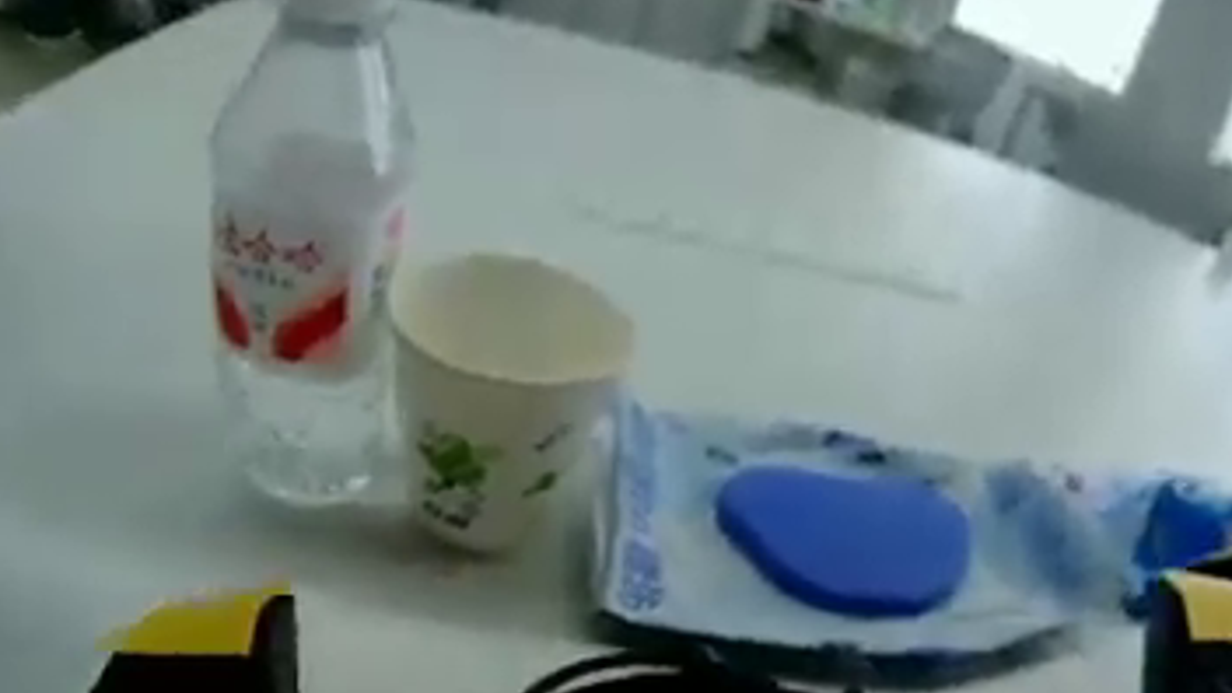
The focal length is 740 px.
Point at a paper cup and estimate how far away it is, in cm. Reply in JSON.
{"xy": [498, 435], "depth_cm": 19.8}
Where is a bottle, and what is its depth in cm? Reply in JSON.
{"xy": [313, 138], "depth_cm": 16.4}
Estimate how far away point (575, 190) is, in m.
0.516
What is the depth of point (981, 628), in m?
0.245
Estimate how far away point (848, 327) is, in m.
0.465
